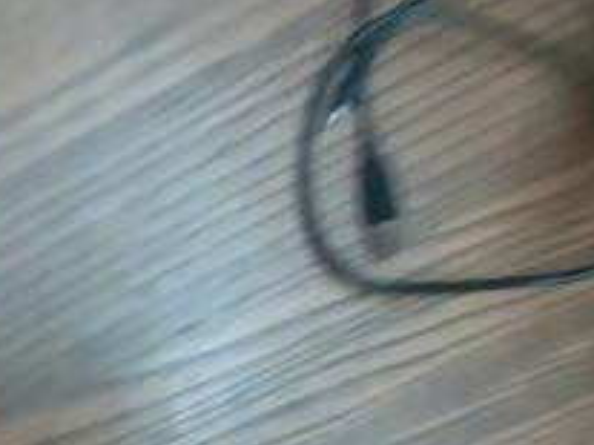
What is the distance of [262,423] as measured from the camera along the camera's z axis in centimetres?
35.8

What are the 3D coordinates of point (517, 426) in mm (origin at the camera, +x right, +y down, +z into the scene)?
(92, 85, 379)

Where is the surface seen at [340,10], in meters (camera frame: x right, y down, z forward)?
(0.019, -0.088, 0.395)

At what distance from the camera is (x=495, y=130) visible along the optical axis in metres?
0.400

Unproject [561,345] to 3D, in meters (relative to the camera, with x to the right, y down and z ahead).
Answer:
(0.112, 0.052, 0.389)

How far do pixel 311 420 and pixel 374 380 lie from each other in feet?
0.099

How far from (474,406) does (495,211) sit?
82 mm

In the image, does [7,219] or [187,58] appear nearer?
[7,219]

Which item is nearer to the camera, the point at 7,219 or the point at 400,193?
the point at 7,219

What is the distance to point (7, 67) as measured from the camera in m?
0.363

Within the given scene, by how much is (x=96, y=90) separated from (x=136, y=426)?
130 mm

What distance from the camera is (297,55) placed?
0.388 meters

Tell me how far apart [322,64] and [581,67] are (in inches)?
4.63

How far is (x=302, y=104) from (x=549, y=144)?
0.110 m

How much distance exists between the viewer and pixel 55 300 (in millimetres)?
351

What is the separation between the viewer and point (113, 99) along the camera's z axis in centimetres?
36.9

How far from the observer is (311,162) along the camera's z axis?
381mm

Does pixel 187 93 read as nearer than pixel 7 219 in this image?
No

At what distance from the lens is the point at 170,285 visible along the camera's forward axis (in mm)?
361

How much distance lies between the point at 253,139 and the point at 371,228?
0.059 m

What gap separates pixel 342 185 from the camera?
1.253 ft
